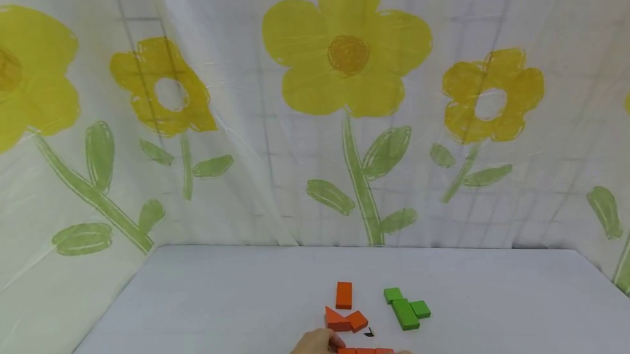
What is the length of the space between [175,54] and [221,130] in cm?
15.0

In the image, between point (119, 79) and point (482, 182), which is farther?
point (482, 182)

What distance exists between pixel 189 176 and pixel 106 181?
0.480ft

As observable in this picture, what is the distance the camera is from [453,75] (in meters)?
0.535

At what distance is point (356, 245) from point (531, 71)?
505mm

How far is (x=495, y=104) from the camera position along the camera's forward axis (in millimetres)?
546

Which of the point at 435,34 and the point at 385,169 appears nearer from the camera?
the point at 435,34

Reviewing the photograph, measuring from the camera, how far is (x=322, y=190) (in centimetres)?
64.8

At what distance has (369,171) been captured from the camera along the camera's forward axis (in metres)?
0.629

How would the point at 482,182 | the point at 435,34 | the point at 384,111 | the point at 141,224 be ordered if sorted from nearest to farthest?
1. the point at 435,34
2. the point at 384,111
3. the point at 482,182
4. the point at 141,224

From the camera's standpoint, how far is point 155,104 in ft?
1.841

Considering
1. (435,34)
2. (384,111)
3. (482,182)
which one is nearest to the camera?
(435,34)

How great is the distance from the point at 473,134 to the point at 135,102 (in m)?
0.616

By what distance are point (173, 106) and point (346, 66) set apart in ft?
1.020

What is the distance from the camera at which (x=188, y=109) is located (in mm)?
567

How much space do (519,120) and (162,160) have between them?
0.678 m

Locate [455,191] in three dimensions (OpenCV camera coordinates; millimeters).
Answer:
(295, 34, 637)

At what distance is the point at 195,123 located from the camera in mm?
582

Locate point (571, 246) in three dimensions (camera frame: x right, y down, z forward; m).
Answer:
(0.590, 0.177, 0.682)

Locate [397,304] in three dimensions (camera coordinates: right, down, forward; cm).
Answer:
(15.4, 26.3, 55.1)

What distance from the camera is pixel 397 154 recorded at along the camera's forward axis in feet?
1.958

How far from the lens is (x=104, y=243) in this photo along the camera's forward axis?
580mm

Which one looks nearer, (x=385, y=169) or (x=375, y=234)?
(x=385, y=169)
